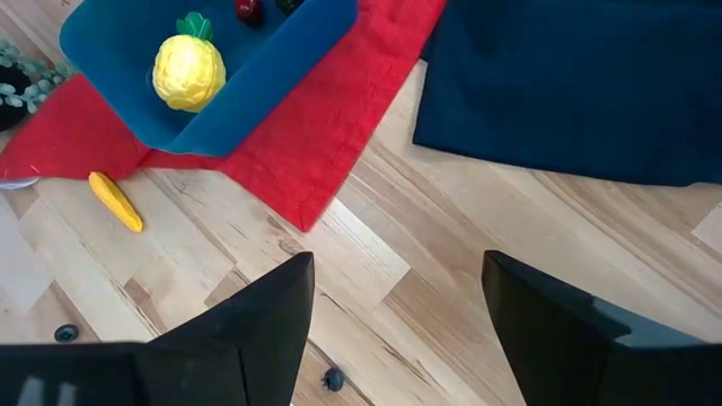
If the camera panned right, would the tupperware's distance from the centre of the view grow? Yes.
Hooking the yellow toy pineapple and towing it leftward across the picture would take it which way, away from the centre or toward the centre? Away from the centre.
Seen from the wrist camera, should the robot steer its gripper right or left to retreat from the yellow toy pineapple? Right.
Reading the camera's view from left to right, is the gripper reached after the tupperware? Yes.
